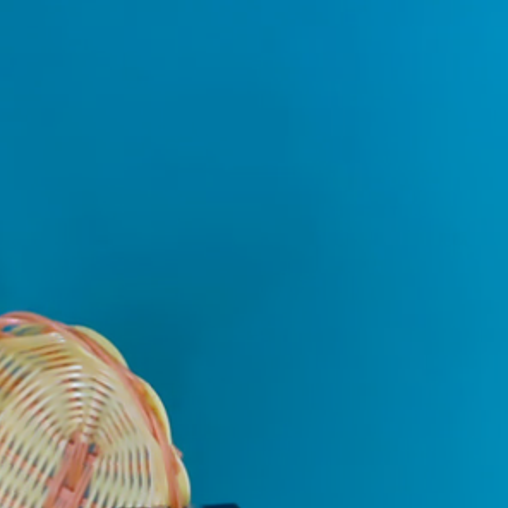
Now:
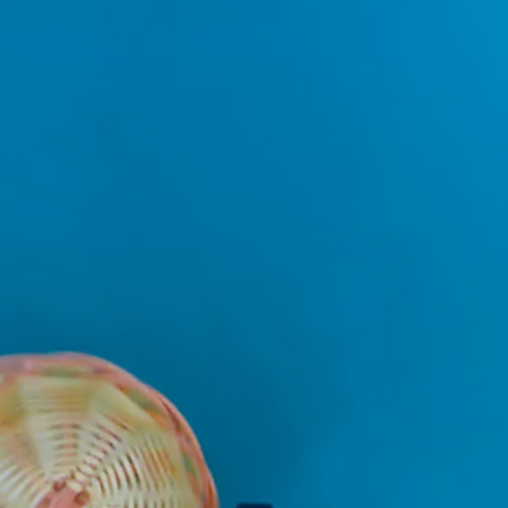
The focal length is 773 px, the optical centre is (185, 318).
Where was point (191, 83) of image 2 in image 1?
[322, 69]
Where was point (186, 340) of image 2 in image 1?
[271, 294]
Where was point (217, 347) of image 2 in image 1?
[296, 304]
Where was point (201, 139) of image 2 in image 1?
[320, 123]
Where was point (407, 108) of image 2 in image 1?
[497, 130]
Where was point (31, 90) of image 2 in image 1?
[179, 46]
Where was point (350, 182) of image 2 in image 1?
[436, 185]
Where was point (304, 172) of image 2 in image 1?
[400, 168]
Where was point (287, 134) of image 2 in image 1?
[394, 132]
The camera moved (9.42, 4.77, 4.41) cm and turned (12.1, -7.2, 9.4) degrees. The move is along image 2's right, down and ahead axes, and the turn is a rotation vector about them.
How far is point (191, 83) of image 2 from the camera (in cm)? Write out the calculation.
Match in image 1: (322, 69)
Lens distortion: small
With the camera's turn undone = (322, 69) rotated by (-12.1, 7.2, -9.4) degrees = (387, 209)
Disparity in x = 387 − 191 = 196 px
Pixels from centre = 387 − 185 = 202 px
Depth = (focal length × move right − pixels from centre × move ahead) ÷ disparity = (773 × 9.42 − 202 × 4.41) ÷ 196 = (7281.66 − 890.82) ÷ 196 = 6390.84 ÷ 196 = 32.6 cm
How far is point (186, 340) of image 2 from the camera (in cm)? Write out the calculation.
Match in image 1: (271, 294)
Lens distortion: small
With the camera's turn undone = (271, 294) rotated by (-12.1, 7.2, -9.4) degrees = (382, 437)
Disparity in x = 382 − 186 = 196 px
Pixels from centre = 382 − 185 = 197 px
Depth = (focal length × move right − pixels from centre × move ahead) ÷ disparity = (773 × 9.42 − 197 × 4.41) ÷ 196 = (7281.66 − 868.77) ÷ 196 = 6412.89 ÷ 196 = 32.7 cm
